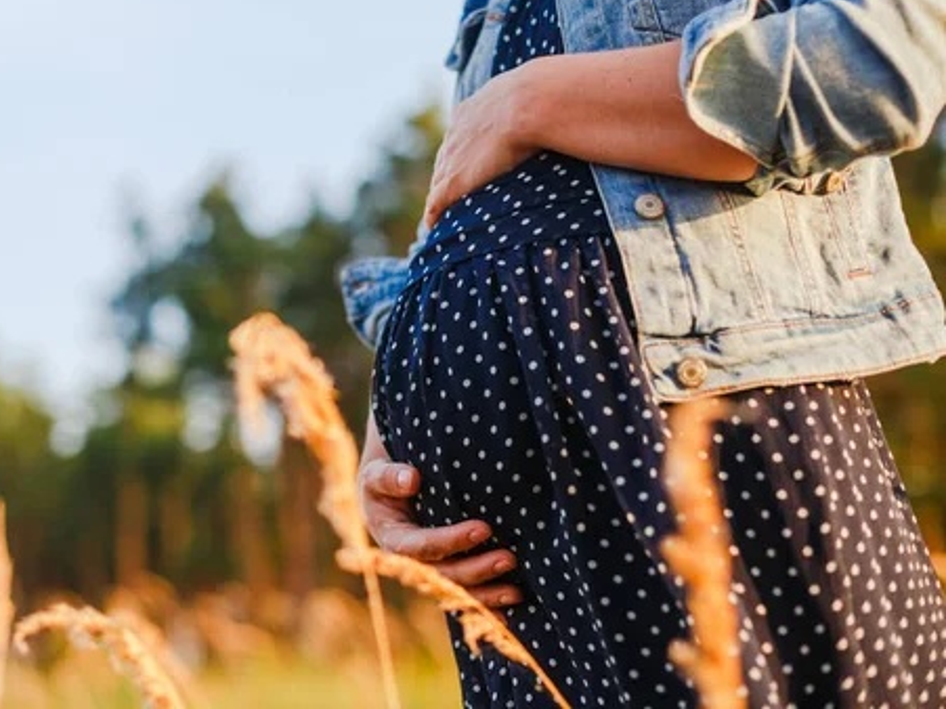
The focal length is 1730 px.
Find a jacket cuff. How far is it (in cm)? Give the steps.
Location: (737, 84)
Edges: (716, 7), (764, 191)
Size in pixels = √((764 - 716)² + (191 - 7)²) = 190 px
Real size ≈ 11.5 cm
Distance from the camera = focal length × real size / size in pixels = 1730 × 11.5 / 190 = 104.7 cm
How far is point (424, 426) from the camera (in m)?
1.229
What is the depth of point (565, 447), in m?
1.129
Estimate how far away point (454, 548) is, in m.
1.214
